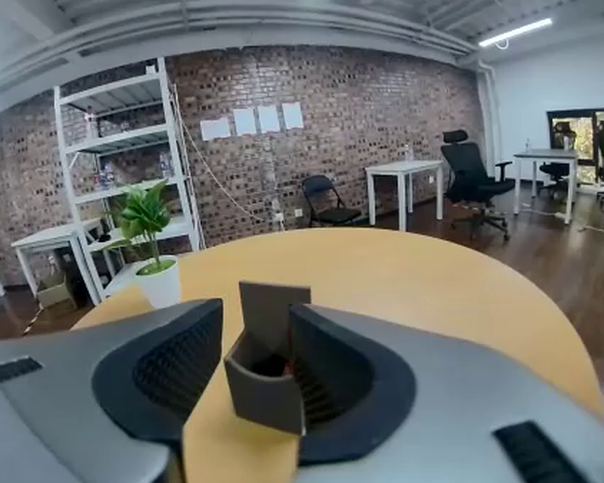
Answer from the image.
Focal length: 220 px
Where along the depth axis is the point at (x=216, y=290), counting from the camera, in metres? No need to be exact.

about 0.50 metres

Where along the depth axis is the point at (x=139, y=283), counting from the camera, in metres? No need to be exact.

about 0.39 metres

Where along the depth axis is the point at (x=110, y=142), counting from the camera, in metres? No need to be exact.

about 1.12 metres

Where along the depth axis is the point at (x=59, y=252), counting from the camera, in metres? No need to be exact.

about 1.58 metres

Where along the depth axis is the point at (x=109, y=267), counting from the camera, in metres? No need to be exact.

about 1.83 metres

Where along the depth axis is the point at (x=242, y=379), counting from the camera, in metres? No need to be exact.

about 0.20 metres

